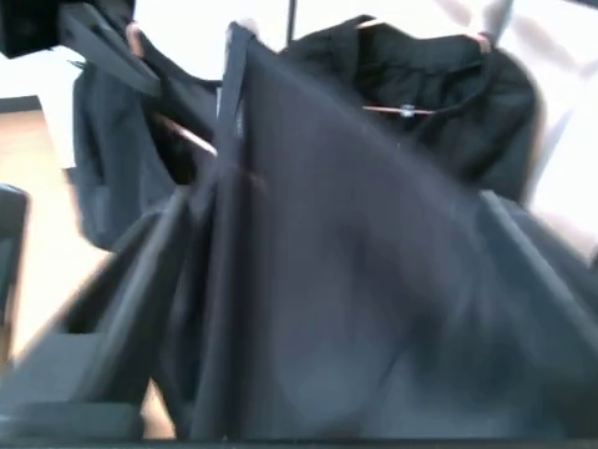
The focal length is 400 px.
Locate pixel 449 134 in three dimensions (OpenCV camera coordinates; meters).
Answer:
(0.230, -0.139, 0.610)

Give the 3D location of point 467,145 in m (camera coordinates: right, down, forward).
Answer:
(0.261, -0.123, 0.615)

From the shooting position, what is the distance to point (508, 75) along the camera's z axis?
55.3 cm

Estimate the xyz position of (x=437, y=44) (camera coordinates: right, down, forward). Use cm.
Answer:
(19.8, -25.6, 56.4)

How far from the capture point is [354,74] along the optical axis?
1.781ft

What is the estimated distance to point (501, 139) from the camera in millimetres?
607

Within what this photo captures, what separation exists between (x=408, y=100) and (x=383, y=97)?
37 millimetres

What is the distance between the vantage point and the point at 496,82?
55.8 cm

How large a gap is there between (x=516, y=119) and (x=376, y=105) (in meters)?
0.209

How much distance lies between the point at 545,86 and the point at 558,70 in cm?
2.8

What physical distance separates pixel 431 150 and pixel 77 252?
1.339m

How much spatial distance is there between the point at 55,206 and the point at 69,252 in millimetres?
306

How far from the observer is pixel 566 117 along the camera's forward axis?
54.7 centimetres

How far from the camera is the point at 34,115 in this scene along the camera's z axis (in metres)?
2.197

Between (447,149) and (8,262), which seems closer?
(8,262)

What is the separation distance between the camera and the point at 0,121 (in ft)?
7.037

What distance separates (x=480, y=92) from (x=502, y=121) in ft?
0.207

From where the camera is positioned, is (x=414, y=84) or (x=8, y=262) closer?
(x=8, y=262)

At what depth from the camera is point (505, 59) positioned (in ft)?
1.795

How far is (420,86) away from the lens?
0.581 metres
